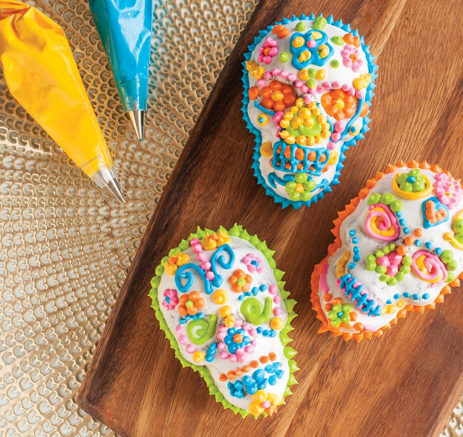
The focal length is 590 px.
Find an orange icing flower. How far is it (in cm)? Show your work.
Location: (338, 103)
Endpoints: (321, 96), (353, 111)
Size in pixels = √((353 - 321)² + (111 - 96)²) = 35 px
Real size ≈ 2.0 cm
Distance = focal length · real size / size in pixels = 590 · 2.0 / 35 = 33.7 cm
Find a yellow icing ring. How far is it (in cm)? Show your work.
Location: (412, 194)
Endpoints: (392, 188), (432, 190)
Size in pixels = √((432 - 392)² + (190 - 188)²) = 40 px
Real size ≈ 2.2 cm
Distance = focal length · real size / size in pixels = 590 · 2.2 / 40 = 32.5 cm
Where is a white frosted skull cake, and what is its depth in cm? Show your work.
Location: (305, 104)
Endpoints: (292, 204), (320, 15)
Size in pixels = √((320 - 292)² + (204 - 15)²) = 191 px
Real size ≈ 10.8 cm
Distance = focal length · real size / size in pixels = 590 · 10.8 / 191 = 33.4 cm
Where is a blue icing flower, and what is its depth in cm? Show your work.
Location: (310, 49)
Endpoints: (291, 52), (330, 44)
Size in pixels = √((330 - 291)² + (52 - 44)²) = 40 px
Real size ≈ 2.2 cm
Distance = focal length · real size / size in pixels = 590 · 2.2 / 40 = 32.5 cm
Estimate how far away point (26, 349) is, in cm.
37.1
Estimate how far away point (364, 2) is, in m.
0.370
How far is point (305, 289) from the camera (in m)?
0.375
